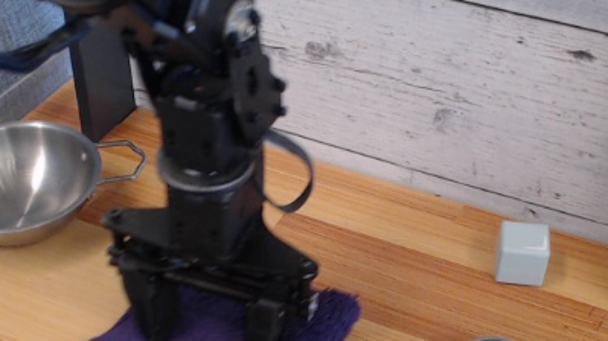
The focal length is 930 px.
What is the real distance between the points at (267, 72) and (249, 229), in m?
0.083
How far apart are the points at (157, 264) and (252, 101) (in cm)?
10.9
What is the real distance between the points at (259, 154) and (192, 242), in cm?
4.9
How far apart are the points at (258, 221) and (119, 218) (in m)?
0.064
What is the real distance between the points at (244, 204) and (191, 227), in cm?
2.5
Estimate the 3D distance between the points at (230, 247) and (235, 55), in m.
0.097
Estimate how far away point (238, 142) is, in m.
0.371
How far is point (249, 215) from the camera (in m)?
0.414
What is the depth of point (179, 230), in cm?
40.1
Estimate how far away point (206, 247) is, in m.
0.403
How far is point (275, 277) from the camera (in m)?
0.425
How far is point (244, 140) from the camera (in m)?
0.369
